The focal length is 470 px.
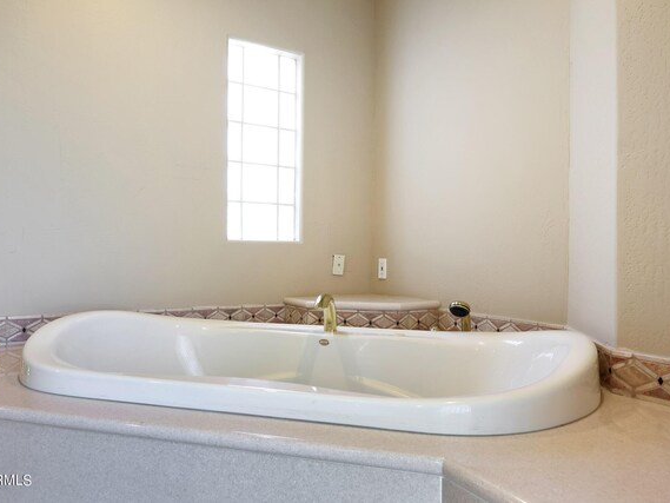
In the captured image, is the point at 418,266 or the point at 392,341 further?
the point at 418,266

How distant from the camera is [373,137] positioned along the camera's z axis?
9.11 feet

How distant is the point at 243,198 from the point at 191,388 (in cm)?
148

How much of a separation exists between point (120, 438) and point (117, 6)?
189cm

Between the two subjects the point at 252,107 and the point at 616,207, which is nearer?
the point at 616,207

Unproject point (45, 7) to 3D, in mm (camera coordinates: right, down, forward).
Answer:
(-1199, -1008, 1901)

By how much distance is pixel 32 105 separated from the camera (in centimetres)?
188

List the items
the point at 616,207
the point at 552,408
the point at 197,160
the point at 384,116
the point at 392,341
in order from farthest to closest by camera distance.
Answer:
the point at 384,116 > the point at 197,160 > the point at 392,341 > the point at 616,207 > the point at 552,408

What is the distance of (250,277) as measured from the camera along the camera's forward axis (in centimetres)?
239

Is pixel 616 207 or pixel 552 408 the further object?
pixel 616 207

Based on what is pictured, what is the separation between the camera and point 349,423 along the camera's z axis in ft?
3.35

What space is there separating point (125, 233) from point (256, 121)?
907 millimetres

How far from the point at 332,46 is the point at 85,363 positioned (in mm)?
2059

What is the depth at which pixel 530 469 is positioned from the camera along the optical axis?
843mm

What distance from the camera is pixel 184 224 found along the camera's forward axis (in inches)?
87.3

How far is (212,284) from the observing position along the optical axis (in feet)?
7.51

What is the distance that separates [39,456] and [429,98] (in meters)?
2.18

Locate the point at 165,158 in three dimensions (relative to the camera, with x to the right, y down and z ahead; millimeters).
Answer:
(-796, -436, 2169)

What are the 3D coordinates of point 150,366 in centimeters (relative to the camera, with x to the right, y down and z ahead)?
(-74, 46, 184)

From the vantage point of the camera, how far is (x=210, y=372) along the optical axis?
6.15 ft

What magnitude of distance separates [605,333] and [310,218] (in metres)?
1.56

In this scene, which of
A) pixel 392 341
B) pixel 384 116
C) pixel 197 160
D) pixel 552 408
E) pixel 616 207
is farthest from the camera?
pixel 384 116

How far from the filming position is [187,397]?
1.12 metres
